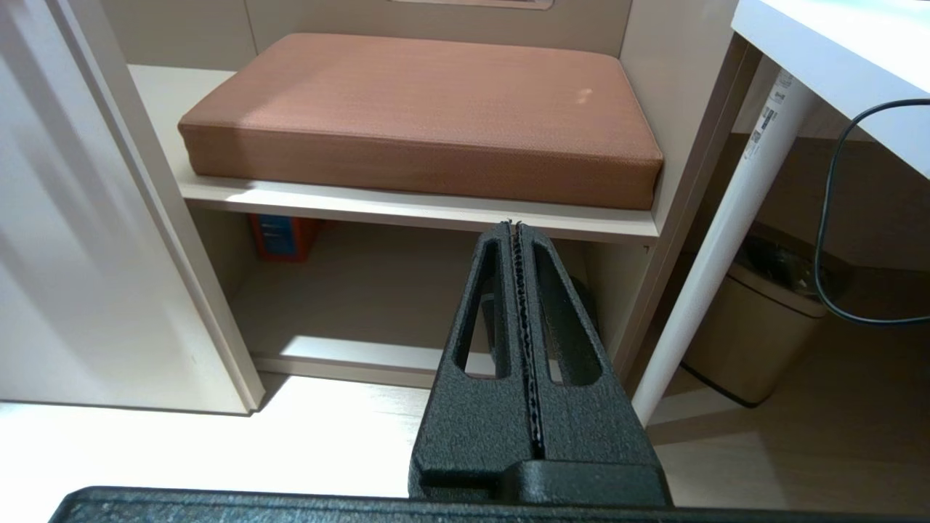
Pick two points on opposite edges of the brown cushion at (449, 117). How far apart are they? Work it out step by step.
Actual size ≈ 68.1 cm
Endpoints: (205, 98), (651, 133)
Apparent size = √((651 - 205)² + (133 - 98)²) = 447 px
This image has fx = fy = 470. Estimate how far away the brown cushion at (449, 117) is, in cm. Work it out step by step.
Depth = focal length · actual size / apparent size = 470 · 68.1 / 447 = 71.6 cm
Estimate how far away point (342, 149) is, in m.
0.674
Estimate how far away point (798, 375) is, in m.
1.016
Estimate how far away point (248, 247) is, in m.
1.059
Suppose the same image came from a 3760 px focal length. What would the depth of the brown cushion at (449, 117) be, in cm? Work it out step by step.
Depth = focal length · actual size / apparent size = 3760 · 68.1 / 447 = 572.8 cm
